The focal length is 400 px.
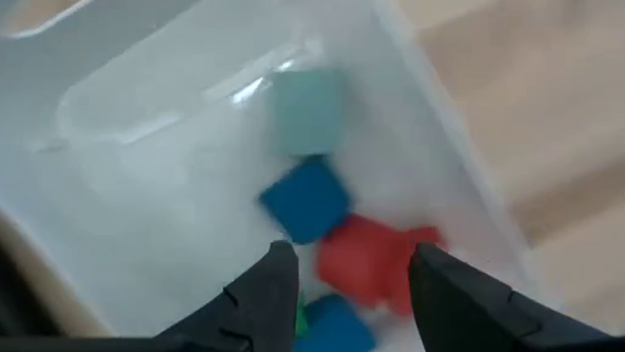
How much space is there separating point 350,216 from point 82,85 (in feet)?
0.447

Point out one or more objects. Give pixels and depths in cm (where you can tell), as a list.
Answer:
- small bin (167, 129): 18.7 cm
- green block (301, 318)

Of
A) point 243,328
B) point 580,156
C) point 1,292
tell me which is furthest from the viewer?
point 580,156

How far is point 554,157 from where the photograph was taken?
210 millimetres

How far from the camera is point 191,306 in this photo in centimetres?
20.0

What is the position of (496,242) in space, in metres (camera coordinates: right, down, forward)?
(0.101, 0.037, 0.213)

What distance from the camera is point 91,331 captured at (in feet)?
0.652

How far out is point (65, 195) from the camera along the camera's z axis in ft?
0.559

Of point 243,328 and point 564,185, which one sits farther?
point 564,185

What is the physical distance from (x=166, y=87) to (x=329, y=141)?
80mm

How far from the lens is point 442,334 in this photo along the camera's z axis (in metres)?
0.080

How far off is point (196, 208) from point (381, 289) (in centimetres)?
9.6

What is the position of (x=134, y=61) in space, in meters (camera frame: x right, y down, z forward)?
(-0.081, -0.052, 0.181)

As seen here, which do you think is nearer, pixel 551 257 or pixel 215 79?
pixel 215 79

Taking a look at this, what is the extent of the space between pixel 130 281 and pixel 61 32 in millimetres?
108

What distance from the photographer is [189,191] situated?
0.192 meters

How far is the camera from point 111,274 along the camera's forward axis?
16.8 centimetres

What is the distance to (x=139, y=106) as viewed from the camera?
18.5 cm
